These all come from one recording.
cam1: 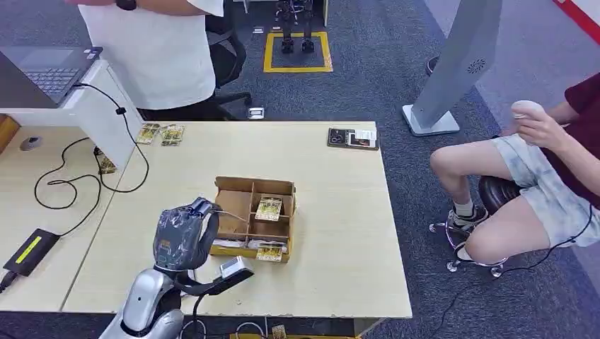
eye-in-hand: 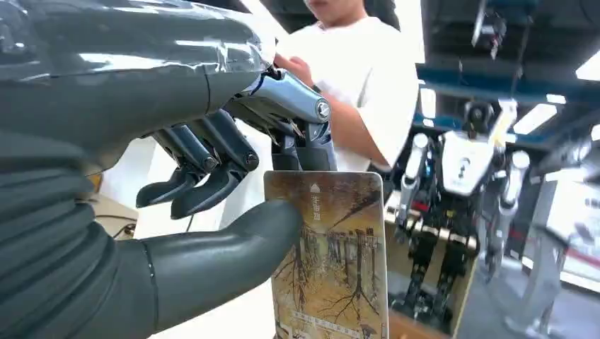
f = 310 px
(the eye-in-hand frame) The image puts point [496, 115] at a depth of 5.3 feet.
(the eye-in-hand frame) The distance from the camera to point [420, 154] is 5.7 feet.
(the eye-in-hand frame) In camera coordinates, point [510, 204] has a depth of 4.9 feet.
